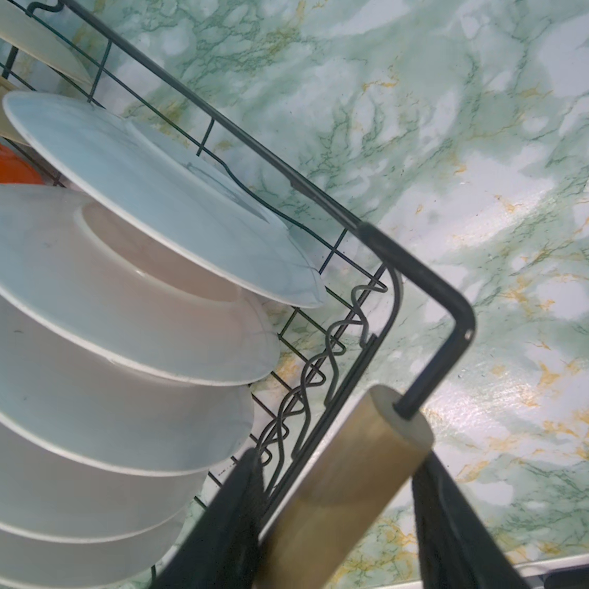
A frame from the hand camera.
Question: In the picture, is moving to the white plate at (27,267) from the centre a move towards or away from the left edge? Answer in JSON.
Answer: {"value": "towards"}

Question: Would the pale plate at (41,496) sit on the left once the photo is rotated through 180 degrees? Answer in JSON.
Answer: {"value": "no"}

